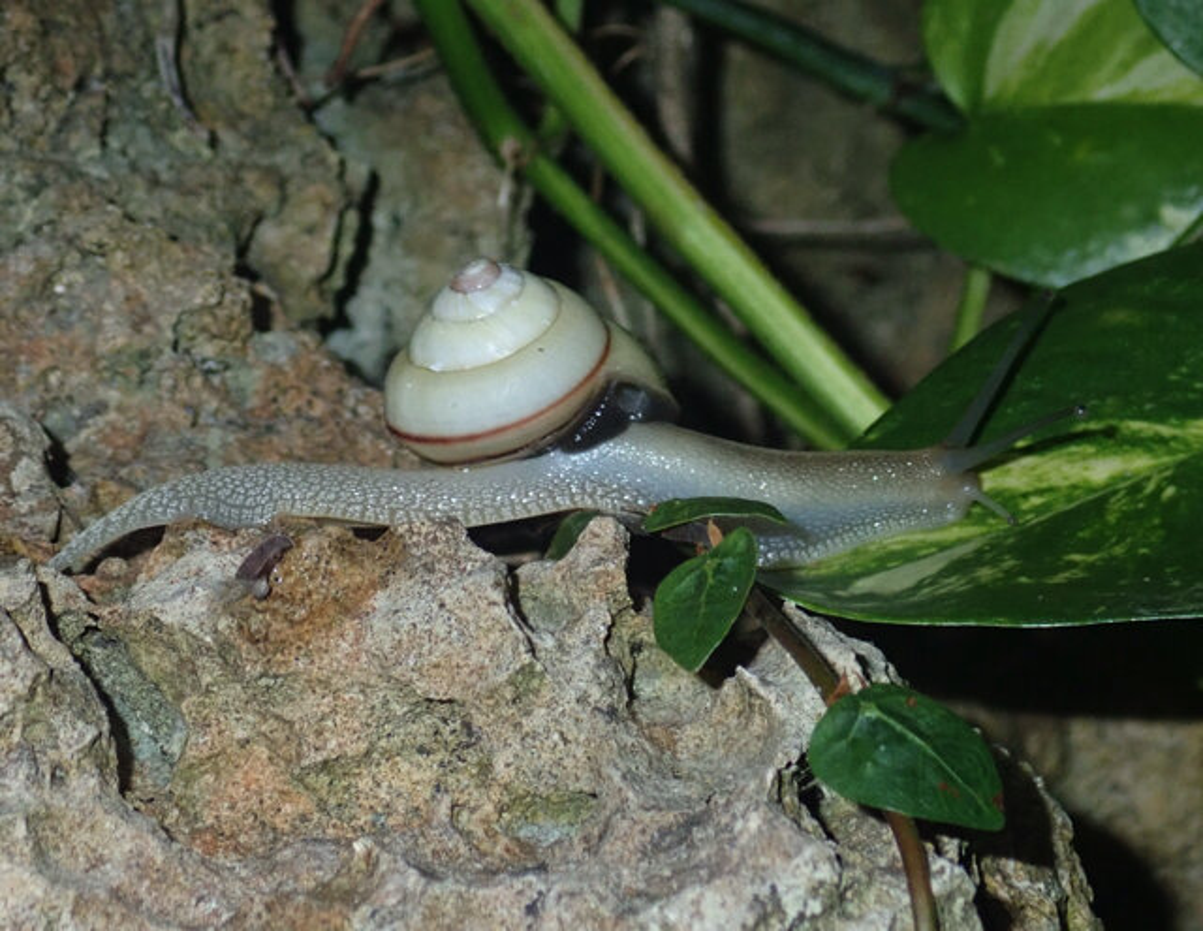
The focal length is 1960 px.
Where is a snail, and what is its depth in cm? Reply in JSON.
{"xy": [562, 441], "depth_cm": 17.1}
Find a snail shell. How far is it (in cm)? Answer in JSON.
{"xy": [506, 369], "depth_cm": 16.5}
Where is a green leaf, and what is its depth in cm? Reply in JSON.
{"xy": [906, 758], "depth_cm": 12.6}
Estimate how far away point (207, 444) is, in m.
0.163
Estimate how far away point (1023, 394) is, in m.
0.159
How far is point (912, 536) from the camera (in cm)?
15.8
